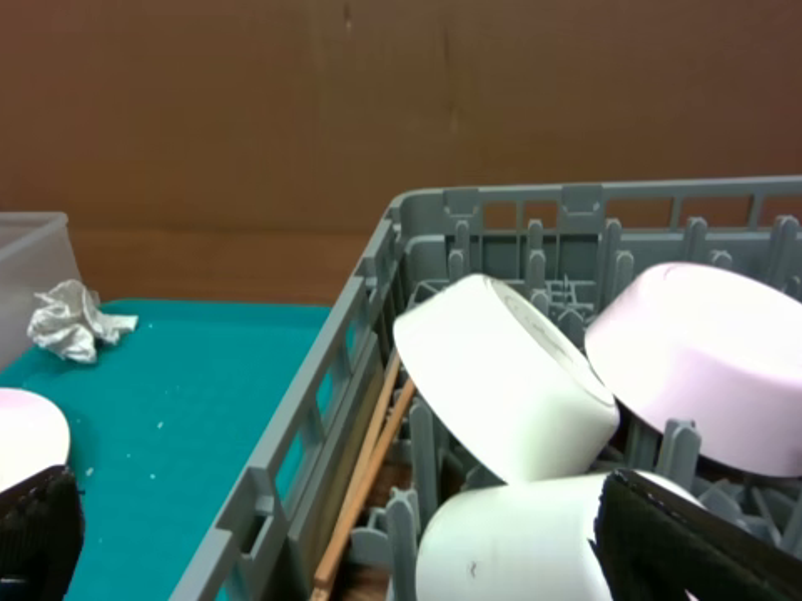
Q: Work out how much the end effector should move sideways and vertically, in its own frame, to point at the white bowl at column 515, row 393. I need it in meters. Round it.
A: Shift 0.07 m to the right and 0.06 m down.
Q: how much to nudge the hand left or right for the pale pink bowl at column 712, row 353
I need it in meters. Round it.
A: About 0.16 m to the right, I think.
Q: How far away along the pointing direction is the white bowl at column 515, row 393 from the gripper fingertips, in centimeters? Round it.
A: 12 cm from the fingertips.
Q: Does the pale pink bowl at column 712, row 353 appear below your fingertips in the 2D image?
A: No.
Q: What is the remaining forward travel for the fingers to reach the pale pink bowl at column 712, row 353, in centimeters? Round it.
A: Around 13 cm forward.
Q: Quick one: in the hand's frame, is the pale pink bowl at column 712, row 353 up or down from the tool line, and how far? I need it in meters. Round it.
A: Go 0.05 m down.
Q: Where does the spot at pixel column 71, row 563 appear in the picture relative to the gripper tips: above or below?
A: The spot at pixel column 71, row 563 appears below the gripper tips in the picture.
